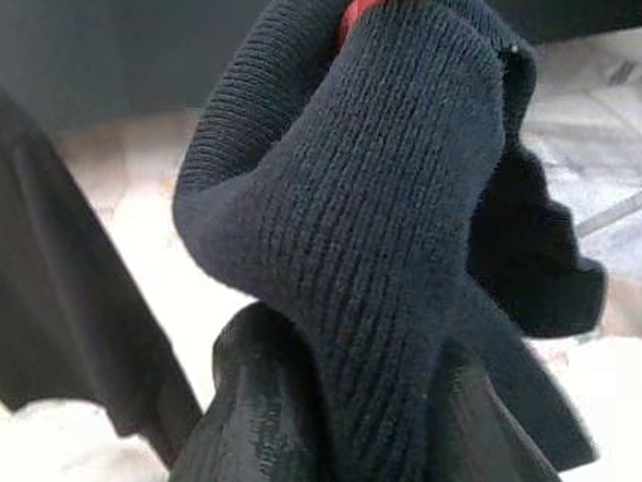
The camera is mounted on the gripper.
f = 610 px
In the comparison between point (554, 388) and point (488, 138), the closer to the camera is point (488, 138).
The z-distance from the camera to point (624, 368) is 992 millimetres.
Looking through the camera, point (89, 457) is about 897 millimetres away.
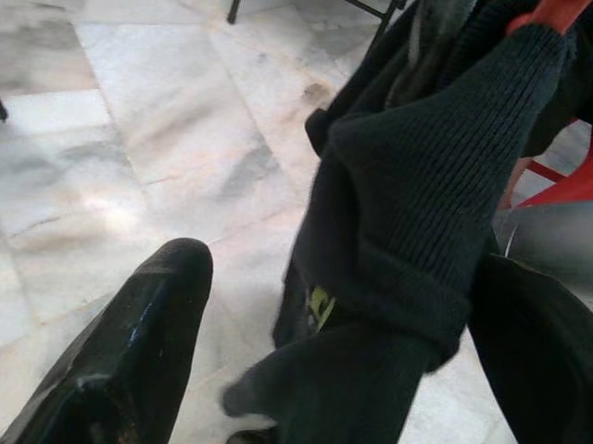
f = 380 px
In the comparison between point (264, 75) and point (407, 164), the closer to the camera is point (407, 164).
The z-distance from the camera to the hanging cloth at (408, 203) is 75 millimetres.
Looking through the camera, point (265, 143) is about 959 millimetres away.
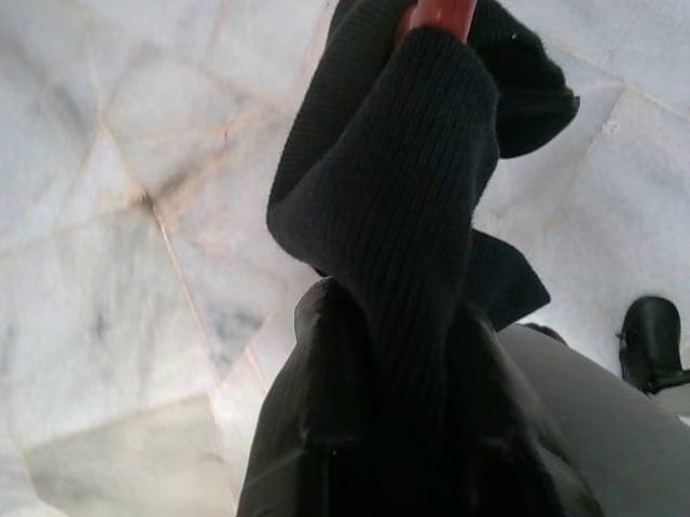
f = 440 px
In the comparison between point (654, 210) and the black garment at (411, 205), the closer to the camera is the black garment at (411, 205).
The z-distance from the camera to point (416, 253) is 63 millimetres.
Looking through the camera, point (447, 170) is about 68 millimetres away.
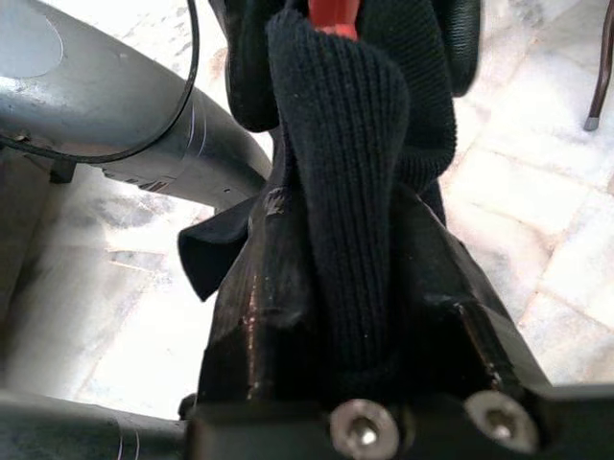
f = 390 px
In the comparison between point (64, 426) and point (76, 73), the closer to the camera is point (76, 73).
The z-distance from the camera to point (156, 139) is 275 millimetres.
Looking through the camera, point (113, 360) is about 872 millimetres away.
